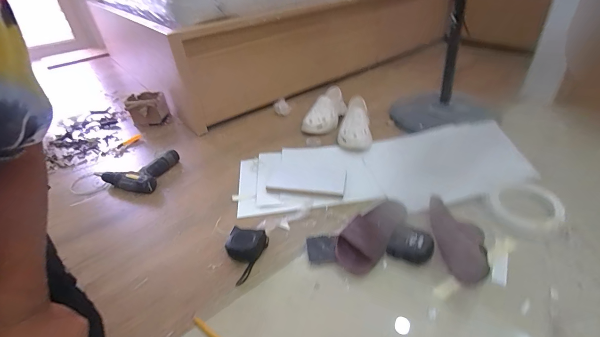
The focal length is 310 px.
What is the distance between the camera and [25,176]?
1.193 ft

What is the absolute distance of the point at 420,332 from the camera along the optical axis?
55.0 cm

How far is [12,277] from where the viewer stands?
1.165 feet

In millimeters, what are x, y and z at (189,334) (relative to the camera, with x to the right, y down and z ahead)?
(-205, 309, 571)

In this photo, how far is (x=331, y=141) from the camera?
3.578 ft

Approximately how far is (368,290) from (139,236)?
585 mm

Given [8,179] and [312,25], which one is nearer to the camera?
[8,179]

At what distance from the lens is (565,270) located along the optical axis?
0.618 metres

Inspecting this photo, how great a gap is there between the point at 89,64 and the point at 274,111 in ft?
5.755

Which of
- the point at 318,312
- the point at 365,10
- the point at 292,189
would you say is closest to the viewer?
the point at 318,312

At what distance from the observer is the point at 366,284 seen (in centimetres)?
62.9

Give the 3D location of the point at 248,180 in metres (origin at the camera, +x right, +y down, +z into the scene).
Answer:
(-0.157, 0.038, 0.937)

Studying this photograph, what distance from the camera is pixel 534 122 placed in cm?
111.9

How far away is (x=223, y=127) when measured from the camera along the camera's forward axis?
4.003ft

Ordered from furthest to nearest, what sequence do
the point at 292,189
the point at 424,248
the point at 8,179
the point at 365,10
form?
the point at 365,10
the point at 292,189
the point at 424,248
the point at 8,179

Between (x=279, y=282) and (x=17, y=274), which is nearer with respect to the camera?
(x=17, y=274)

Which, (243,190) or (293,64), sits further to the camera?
(293,64)

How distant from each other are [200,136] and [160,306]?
70.1 cm

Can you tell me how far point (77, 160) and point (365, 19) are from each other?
1.323 m

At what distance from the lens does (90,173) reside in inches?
41.53

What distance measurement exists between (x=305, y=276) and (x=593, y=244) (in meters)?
0.605

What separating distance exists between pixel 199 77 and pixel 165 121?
292 mm

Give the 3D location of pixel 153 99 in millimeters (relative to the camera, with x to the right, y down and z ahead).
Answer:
(-598, -284, 1258)
